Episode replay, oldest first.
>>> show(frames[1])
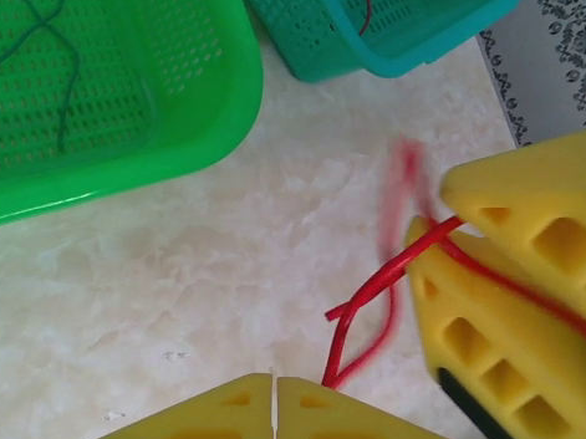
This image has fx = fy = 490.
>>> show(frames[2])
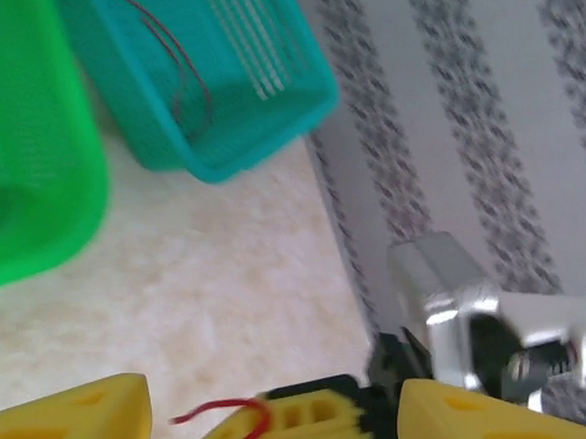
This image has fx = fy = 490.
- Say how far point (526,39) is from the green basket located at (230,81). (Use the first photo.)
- Approximately 18.4in.
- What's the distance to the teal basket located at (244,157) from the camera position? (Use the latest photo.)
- Approximately 17.6in.
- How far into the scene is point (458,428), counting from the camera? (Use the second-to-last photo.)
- Approximately 17.3in.
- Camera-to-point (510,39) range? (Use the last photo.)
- Approximately 22.5in.
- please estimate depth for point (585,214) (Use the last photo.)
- Approximately 22.1in.
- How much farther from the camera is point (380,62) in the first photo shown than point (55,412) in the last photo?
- 10.1in.
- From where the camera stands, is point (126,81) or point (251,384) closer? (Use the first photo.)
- Point (251,384).
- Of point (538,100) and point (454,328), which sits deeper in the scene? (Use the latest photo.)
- Point (538,100).
